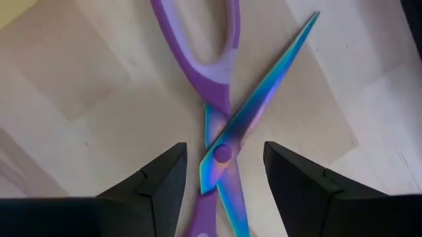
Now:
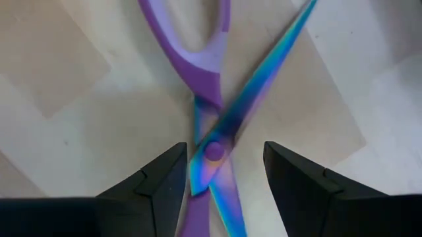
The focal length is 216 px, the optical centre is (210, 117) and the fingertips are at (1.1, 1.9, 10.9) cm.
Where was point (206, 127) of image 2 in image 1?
[215, 132]
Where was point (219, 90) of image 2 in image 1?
[228, 99]
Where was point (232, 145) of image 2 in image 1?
[238, 148]
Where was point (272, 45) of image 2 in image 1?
[276, 58]
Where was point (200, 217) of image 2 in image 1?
[208, 212]
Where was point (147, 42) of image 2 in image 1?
[161, 52]
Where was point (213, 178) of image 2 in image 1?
[221, 178]
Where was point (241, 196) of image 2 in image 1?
[245, 193]
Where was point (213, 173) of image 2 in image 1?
[221, 173]
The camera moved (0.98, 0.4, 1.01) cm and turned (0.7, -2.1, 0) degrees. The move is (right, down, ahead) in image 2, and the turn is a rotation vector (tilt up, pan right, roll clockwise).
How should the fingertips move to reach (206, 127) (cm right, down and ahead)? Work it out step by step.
In image 1: (215, 132)
Lens distortion: small
Without the rotation = (215, 132) rotated by (-0.7, 2.1, 0) degrees = (223, 135)
Shift in x = 223 − 206 = 17 px
Pixels from centre = 223 − 210 = 13 px
Depth = (focal length × move right − pixels from centre × move ahead) ÷ shift = (216 × 0.98 − 13 × 1.01) ÷ 17 = (211.68 − 13.13) ÷ 17 = 198.55 ÷ 17 = 11.7 cm
Right of the camera = (x − centre x) × depth ÷ focal length = (206 − 210) × 11.7 ÷ 216 = -0.2 cm
Down from the camera = (y − centre y) × depth ÷ focal length = (127 − 117) × 11.7 ÷ 216 = 0.5 cm
From the fingertips = (right, down, depth) − fingertips = (-0.2, 0.5, 11.7) − (1.1, 1.9, 10.9) = (-1.3, -1.4, 0.8) cm
Would closing now pinch that exact spot? maybe
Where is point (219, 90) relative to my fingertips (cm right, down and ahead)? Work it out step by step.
In image 1: (228, 99)
Lens distortion: small
Without the rotation = (228, 99) rotated by (-0.7, 2.1, 0) degrees = (236, 102)
Shift in x = 236 − 219 = 17 px
Pixels from centre = 236 − 210 = 26 px
Depth = (focal length × move right − pixels from centre × move ahead) ÷ shift = (216 × 0.98 − 26 × 1.01) ÷ 17 = (211.68 − 26.26) ÷ 17 = 185.42 ÷ 17 = 10.9 cm
Right of the camera = (x − centre x) × depth ÷ focal length = (219 − 210) × 10.9 ÷ 216 = 0.5 cm
Down from the camera = (y − centre y) × depth ÷ focal length = (90 − 117) × 10.9 ÷ 216 = -1.4 cm
From the fingertips = (right, down, depth) − fingertips = (0.5, -1.4, 10.9) − (1.1, 1.9, 10.9) = (-0.6, -3.3, 0.0) cm
Would closing now pinch that exact spot? no
